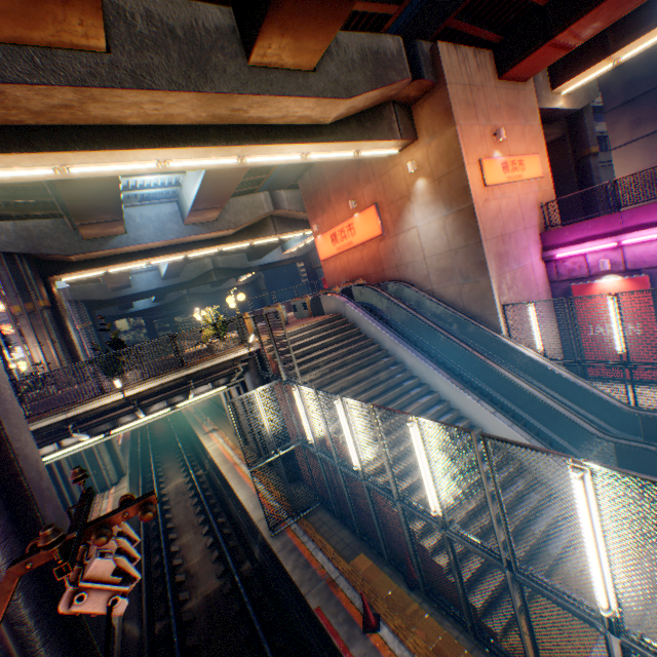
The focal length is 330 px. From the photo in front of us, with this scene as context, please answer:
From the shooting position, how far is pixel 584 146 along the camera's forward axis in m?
20.2

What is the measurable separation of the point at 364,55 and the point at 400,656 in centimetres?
1624

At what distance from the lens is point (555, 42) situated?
12.3 meters

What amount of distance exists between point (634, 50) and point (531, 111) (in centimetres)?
505

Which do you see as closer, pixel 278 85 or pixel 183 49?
pixel 183 49

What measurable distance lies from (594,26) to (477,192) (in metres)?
6.87

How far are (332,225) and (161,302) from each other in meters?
53.3

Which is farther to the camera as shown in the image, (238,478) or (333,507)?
(238,478)

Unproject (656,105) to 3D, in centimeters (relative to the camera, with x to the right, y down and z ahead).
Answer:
(2468, -1680, 2472)

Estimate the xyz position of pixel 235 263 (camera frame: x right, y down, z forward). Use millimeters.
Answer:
(-12585, -8830, 44500)

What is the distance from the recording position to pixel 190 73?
8094mm

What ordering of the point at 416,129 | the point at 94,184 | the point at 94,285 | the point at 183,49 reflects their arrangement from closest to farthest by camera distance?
the point at 183,49, the point at 94,184, the point at 416,129, the point at 94,285

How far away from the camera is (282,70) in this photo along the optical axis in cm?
935

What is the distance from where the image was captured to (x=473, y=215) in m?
13.0

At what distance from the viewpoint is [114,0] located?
7336 millimetres

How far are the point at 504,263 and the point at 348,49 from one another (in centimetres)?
972

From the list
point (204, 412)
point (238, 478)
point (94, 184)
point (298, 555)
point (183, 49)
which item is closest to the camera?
point (183, 49)

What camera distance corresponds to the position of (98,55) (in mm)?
7145

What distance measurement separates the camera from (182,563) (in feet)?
42.5

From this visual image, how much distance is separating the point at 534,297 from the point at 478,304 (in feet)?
9.94

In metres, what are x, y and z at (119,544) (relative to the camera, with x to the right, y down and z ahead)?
(-1.91, 1.97, 3.00)

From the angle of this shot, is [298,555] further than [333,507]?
No

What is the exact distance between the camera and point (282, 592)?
33.2ft
